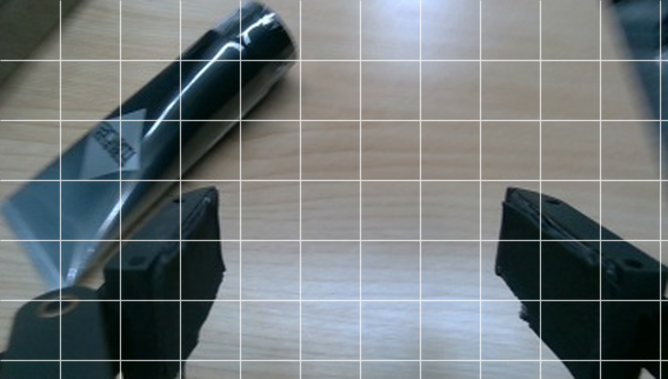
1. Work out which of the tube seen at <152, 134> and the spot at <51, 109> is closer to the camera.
the tube seen at <152, 134>
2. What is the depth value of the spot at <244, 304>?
6.0in
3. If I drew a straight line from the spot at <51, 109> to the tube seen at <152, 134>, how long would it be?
3.4in
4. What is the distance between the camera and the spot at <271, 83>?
7.6in
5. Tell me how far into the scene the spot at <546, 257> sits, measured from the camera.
3.1in
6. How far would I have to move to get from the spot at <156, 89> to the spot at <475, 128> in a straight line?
5.7in
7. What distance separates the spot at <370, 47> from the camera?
8.9in
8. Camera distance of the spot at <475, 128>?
7.6in
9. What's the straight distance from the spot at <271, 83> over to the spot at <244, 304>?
4.0in
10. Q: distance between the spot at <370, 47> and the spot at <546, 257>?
6.8in
